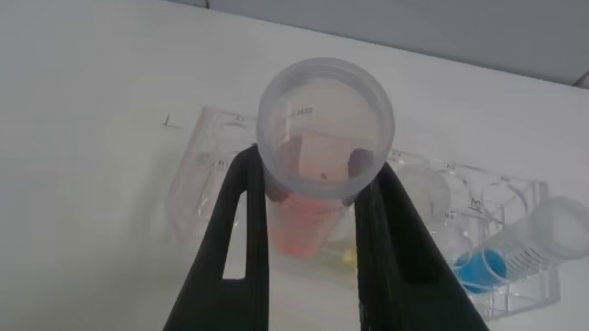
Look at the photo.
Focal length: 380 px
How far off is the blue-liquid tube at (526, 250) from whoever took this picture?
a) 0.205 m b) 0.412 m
a
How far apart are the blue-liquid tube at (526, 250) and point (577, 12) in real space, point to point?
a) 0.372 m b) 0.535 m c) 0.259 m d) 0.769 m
c
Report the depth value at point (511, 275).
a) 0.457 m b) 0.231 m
b
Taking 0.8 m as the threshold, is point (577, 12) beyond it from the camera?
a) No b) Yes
a
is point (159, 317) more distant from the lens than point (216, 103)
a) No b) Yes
a
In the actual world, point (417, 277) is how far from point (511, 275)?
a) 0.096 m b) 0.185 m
b
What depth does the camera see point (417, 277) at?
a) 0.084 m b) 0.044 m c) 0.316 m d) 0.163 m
a
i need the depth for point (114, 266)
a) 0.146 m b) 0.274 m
b
